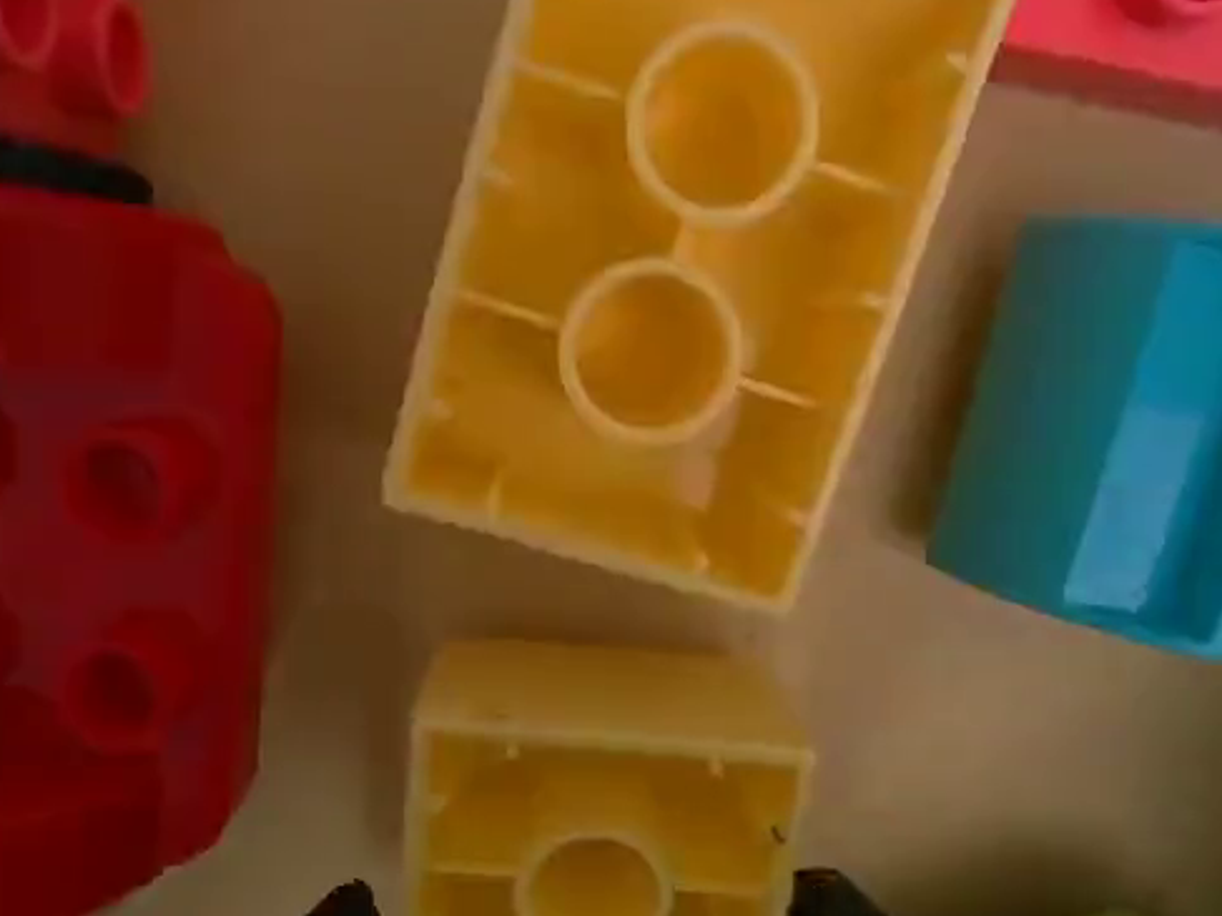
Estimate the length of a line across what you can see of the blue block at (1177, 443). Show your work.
Physical size ≈ 3.3 cm
Edge pixels: (1142, 641), (1217, 224)
Apparent size = √((1217 - 1142)² + (641 - 224)²) = 424 px
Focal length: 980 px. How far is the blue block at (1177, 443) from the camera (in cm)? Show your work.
Distance from the camera = focal length · physical size / apparent size = 980 · 3.3 / 424 = 7.6 cm
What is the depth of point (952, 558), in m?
0.09
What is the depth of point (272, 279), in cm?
9.1
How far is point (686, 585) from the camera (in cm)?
7.5
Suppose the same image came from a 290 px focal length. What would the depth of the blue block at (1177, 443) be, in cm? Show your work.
Distance from the camera = focal length · physical size / apparent size = 290 · 3.3 / 424 = 2.3 cm
